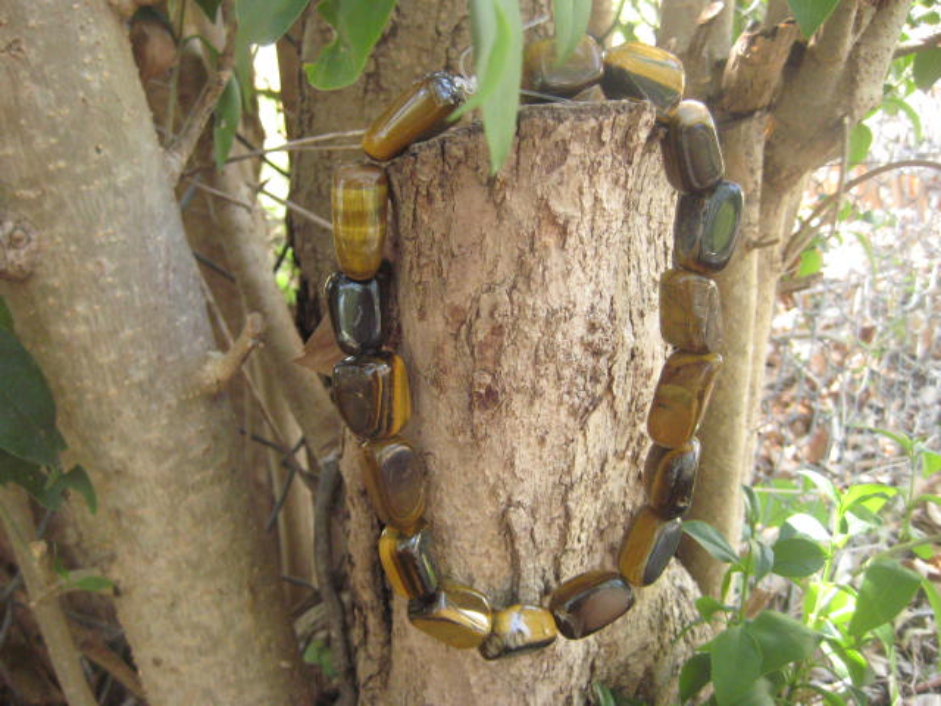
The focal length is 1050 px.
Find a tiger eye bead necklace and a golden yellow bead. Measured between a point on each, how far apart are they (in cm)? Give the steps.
Tiger eye bead necklace: at (669, 403), depth ≈ 31.7 cm
Golden yellow bead: at (359, 218), depth ≈ 30.1 cm
Offset in the image plane ≈ 10.6 cm
Depth offset = 31.7 − 30.1 = 1.6 cm
Total distance = √(offset in the image plane² + depth offset²) = √(10.6² + 1.6²) = 10.7 cm
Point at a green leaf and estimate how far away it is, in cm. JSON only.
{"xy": [227, 121], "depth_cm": 37.1}
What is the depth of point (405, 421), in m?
0.315
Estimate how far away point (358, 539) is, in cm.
34.6
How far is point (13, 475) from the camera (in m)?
0.319
